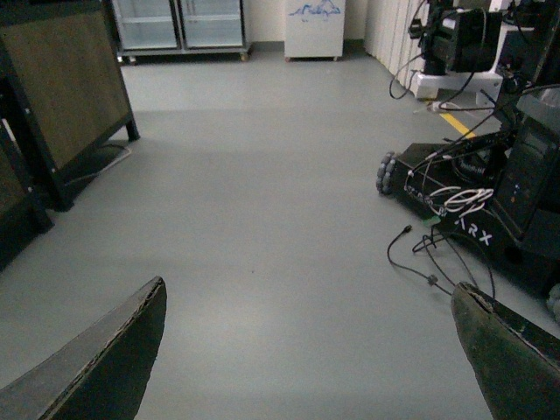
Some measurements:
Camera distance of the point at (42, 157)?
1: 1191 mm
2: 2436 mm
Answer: 1
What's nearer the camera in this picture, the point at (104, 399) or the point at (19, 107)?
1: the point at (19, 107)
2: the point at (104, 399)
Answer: 2
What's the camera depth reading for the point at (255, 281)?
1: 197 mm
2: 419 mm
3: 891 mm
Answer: 3
